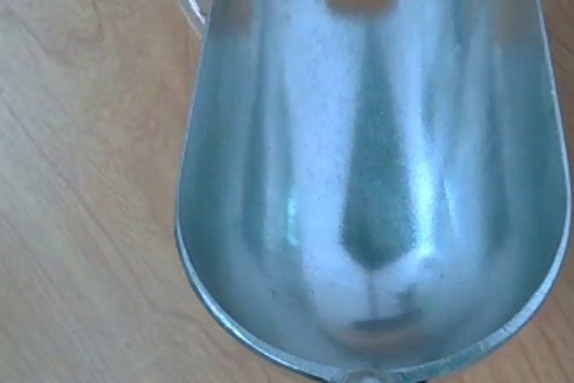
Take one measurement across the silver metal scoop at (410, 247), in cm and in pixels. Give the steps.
Real size ≈ 5.2 cm
Endpoints: (179, 247), (564, 247)
Size in pixels = 564 - 179 = 385 px
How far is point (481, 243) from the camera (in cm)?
10.1
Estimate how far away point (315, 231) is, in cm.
10.3
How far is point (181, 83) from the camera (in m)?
0.21
